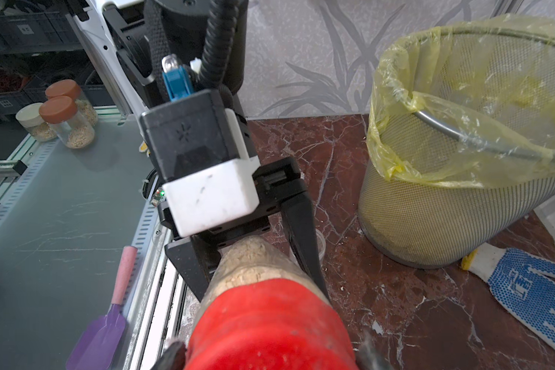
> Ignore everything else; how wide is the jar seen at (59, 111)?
8.2 cm
